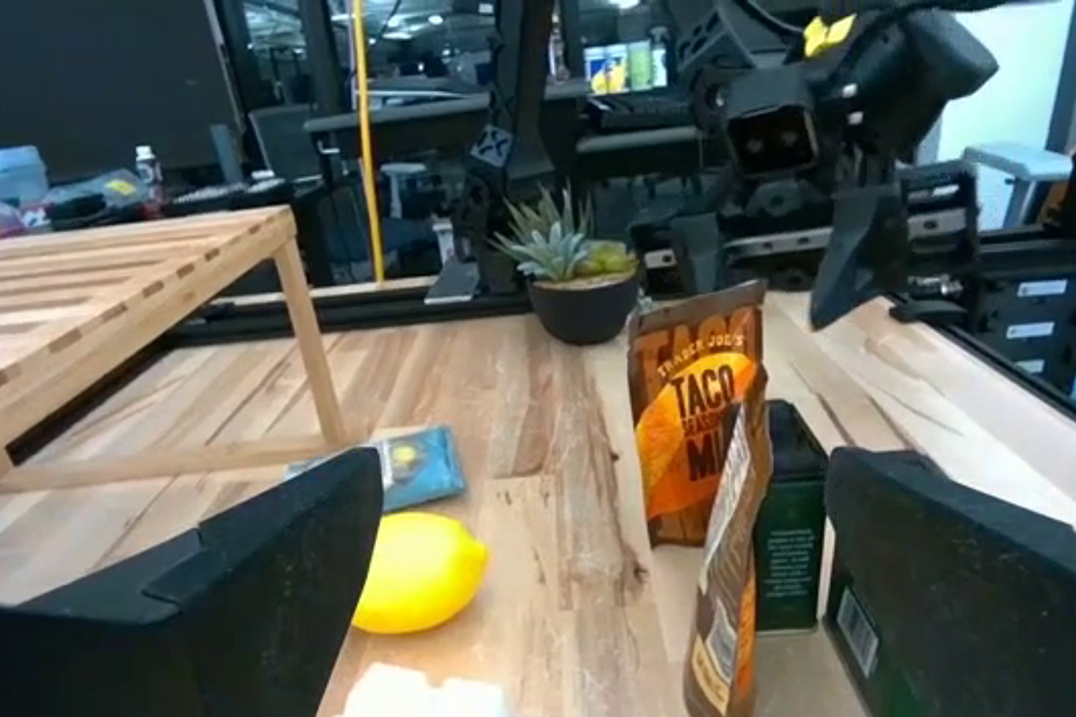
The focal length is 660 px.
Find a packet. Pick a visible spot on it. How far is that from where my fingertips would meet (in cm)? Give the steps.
Where the fingertips would meet: pixel (593, 489), depth ≈ 11.0 cm
Packet: pixel (695, 338), depth ≈ 31.6 cm
Ahead = object depth - fingertip depth = 31.6 - 11.0 = 20.6 cm
Right of the fingertips ≈ 6.8 cm
Down from the fingertips ≈ -3.6 cm
Distance = √(ahead² + right² + down²) = √(20.6² + 6.8² + (-3.6)²) = 22.0 cm
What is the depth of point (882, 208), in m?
0.317
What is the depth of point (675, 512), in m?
0.337
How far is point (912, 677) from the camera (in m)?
0.086
